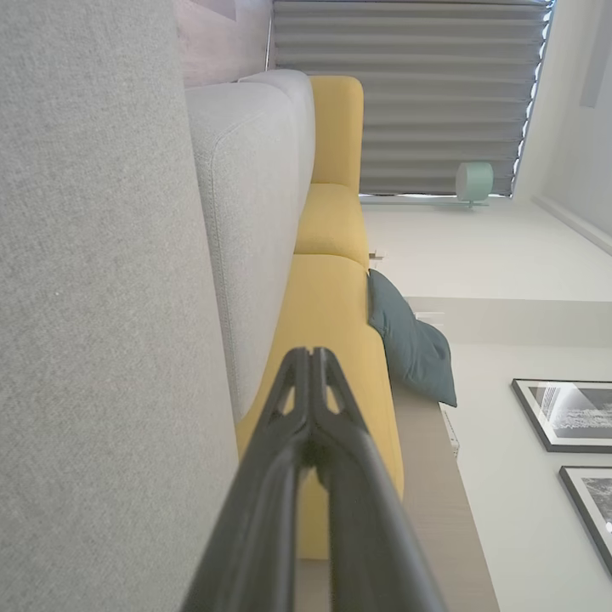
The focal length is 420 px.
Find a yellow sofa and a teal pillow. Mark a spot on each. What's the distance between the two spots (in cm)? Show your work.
Yellow sofa: at (325, 315), depth ≈ 130.2 cm
Teal pillow: at (413, 344), depth ≈ 139.6 cm
Gap across the image ≈ 31.5 cm
Depth gap = 139.6 - 130.2 = 9.4 cm
Straight-line distance = √(gap across the image² + depth gap²) = √(31.5² + 9.4²) = 32.9 cm
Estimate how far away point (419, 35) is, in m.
3.074
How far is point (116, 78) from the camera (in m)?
0.230
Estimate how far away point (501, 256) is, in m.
2.542
